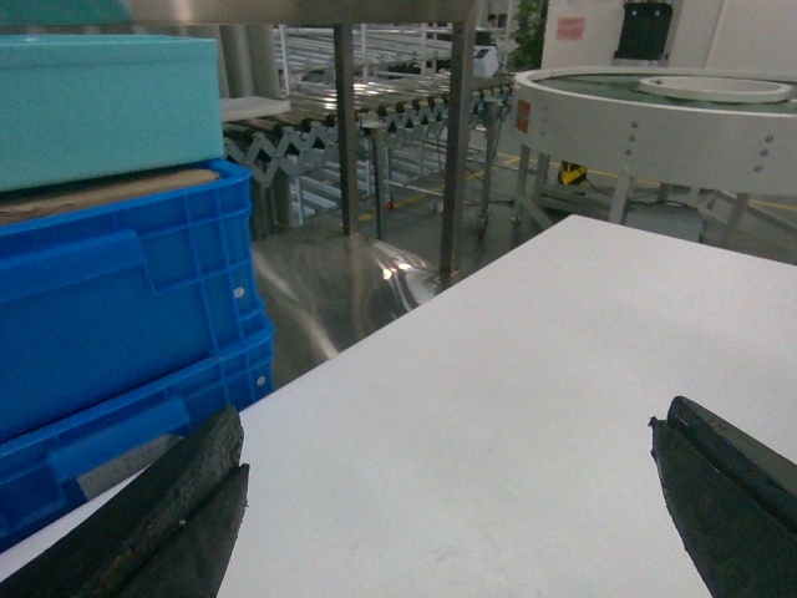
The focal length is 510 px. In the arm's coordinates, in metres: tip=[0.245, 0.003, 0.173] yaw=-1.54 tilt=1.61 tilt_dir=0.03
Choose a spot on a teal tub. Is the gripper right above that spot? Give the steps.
Teal tub: at (100, 105)
Spot straight below the gripper: below the picture
Gap right in the picture ≈ -0.254 m
Gap up in the picture ≈ 0.354 m
Picture right, in the arm's axes = (cos(yaw), sin(yaw)) = (cos(-1.54), sin(-1.54)) = (0.031, -1.000)
Picture up, in the arm's axes = (-sin(yaw), cos(yaw)) = (1.000, 0.031)
Move = gap right · picture right + gap up · picture up = -0.254 · (0.031, -1.000) + 0.354 · (1.000, 0.031) = (0.346, 0.265) m
New position = tip + move = (0.245, 0.003) + (0.346, 0.265) = (0.591, 0.268) m
Length of the move = √(0.346² + 0.265²) = 0.436 m
Lined up (within 0.02 m)? 0.436 ≥ 0.02, so no
